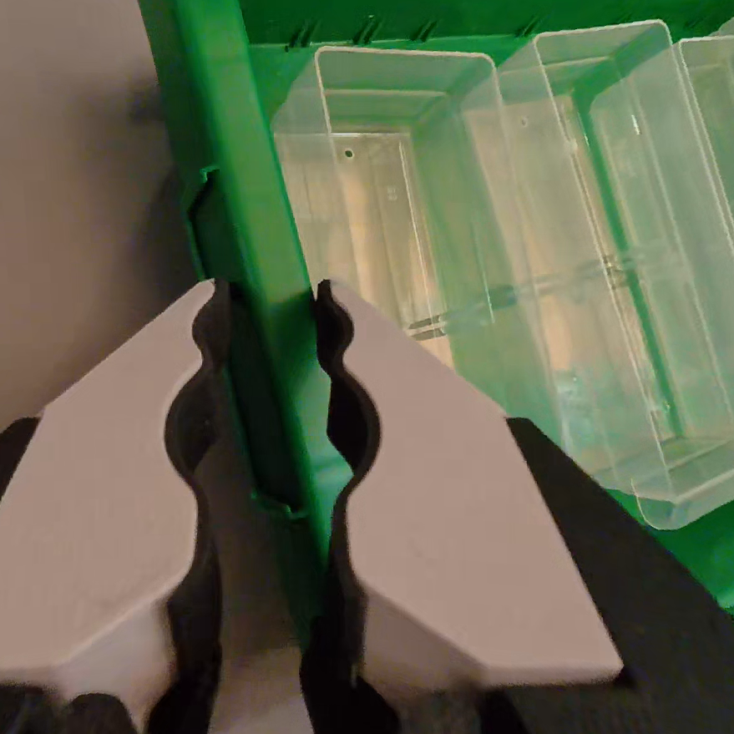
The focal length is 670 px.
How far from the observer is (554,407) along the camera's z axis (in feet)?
0.639

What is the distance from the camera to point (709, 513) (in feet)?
0.761

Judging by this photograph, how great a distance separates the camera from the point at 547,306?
0.746ft

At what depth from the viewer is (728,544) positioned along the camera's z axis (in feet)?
0.694

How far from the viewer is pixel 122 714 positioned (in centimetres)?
5.7

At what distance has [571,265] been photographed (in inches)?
8.77

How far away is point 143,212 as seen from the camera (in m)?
0.181
